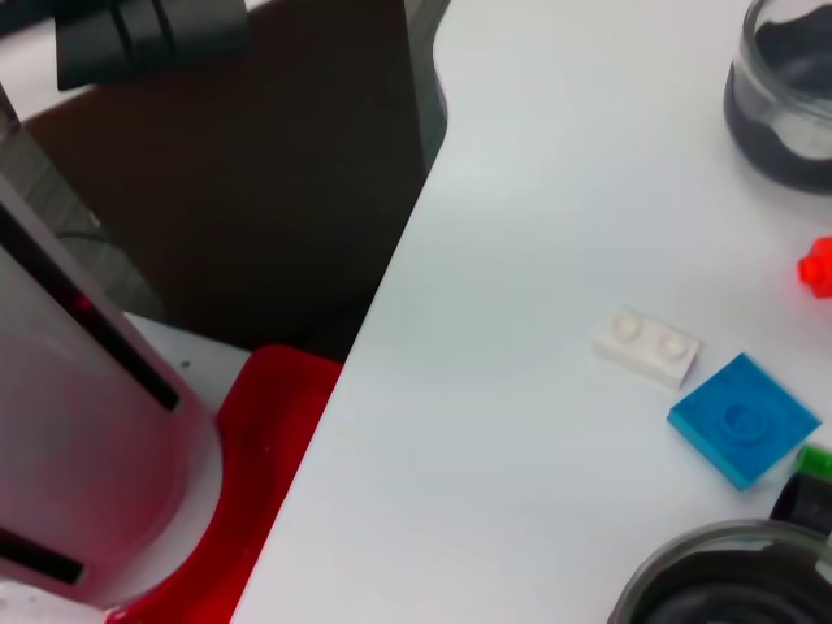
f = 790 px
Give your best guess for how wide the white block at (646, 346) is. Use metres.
around 0.020 metres
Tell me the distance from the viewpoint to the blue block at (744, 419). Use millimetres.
around 253 millimetres
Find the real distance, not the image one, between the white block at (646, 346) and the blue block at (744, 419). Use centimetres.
around 3.9 centimetres
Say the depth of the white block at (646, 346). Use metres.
around 0.272 metres
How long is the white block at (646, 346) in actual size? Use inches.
around 1.3 inches
